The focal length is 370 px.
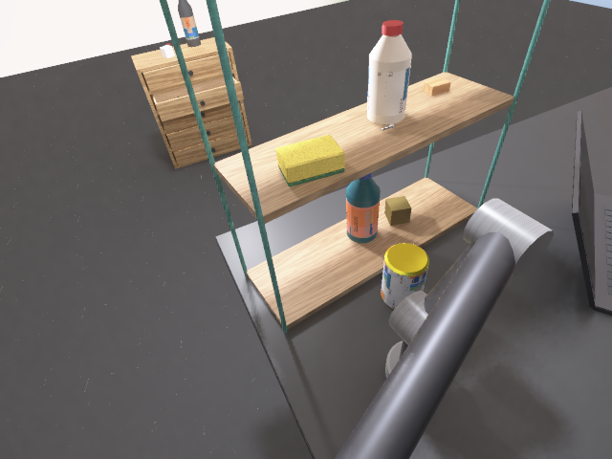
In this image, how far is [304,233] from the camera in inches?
33.07

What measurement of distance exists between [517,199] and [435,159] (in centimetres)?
23.6

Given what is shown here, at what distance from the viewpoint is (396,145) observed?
568 mm

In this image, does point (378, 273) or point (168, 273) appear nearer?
point (378, 273)

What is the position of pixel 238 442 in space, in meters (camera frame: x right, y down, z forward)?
(-0.215, 0.677, 1.170)

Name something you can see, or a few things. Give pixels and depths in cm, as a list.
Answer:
- bottle [388, 76]: 56.1 cm
- cube [398, 210]: 78.8 cm
- sponge [310, 160]: 49.8 cm
- block [436, 86]: 66.8 cm

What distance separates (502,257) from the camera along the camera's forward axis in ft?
1.35

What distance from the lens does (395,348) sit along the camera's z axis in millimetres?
587

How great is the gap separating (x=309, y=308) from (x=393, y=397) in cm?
35.0

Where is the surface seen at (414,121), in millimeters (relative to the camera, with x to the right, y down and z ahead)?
(182, -180, 616)

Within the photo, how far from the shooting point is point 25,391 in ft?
4.42

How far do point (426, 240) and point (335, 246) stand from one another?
192 millimetres

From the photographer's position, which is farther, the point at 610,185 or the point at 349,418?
the point at 610,185

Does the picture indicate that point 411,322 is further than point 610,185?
No

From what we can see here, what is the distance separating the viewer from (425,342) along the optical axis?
365 millimetres

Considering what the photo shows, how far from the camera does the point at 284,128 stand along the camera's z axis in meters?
2.60

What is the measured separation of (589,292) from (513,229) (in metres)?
0.33

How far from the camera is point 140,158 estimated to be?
2467mm
